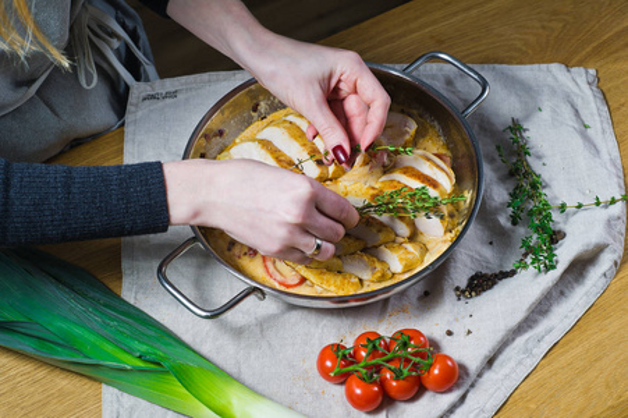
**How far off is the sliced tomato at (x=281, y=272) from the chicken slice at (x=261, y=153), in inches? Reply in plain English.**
Going straight from the chicken slice at (x=261, y=153) to the sliced tomato at (x=281, y=272) covers 4.7 inches.

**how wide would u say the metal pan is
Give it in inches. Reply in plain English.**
The span of the metal pan from edge to edge is 10.1 inches.

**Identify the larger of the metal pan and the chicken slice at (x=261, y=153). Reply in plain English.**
Of the metal pan and the chicken slice at (x=261, y=153), the bigger one in real life is the metal pan.

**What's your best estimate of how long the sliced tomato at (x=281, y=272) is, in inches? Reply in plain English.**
In real life, the sliced tomato at (x=281, y=272) is about 1.7 inches long.

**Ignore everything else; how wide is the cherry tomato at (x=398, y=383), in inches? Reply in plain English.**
The span of the cherry tomato at (x=398, y=383) from edge to edge is 1.4 inches.

